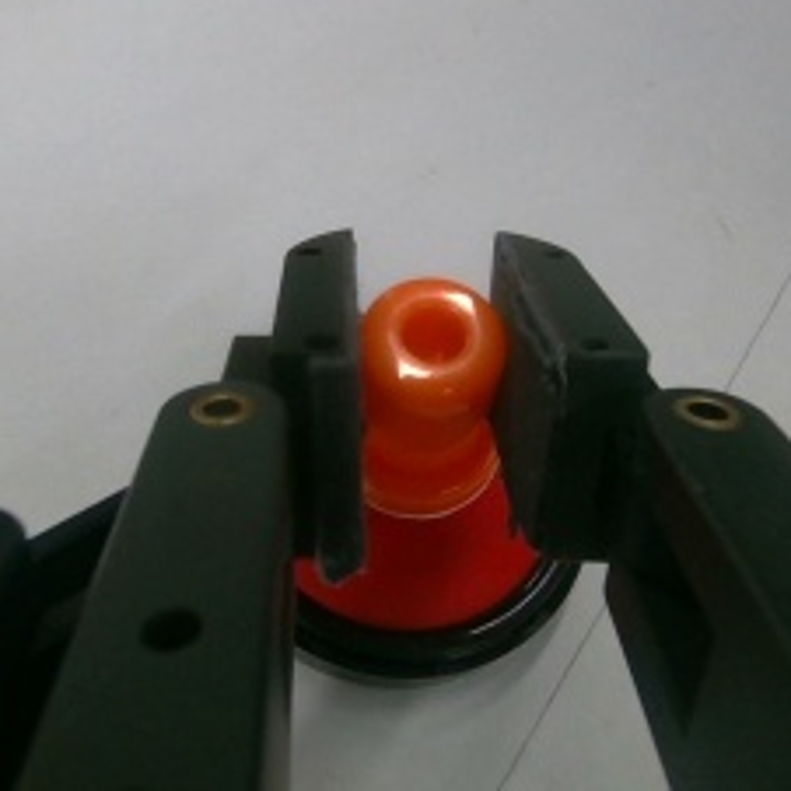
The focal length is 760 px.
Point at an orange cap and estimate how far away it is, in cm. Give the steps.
Position in the image: (428, 327)
Edge pixels: (434, 281), (434, 516)
Span in the image = 516 - 281 = 235 px
Actual span ~ 3.3 cm
Distance = focal length * actual span / span in the image = 760 * 3.3 / 235 = 10.7 cm
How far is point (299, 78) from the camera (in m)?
0.205
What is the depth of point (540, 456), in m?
0.085
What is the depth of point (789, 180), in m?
0.206
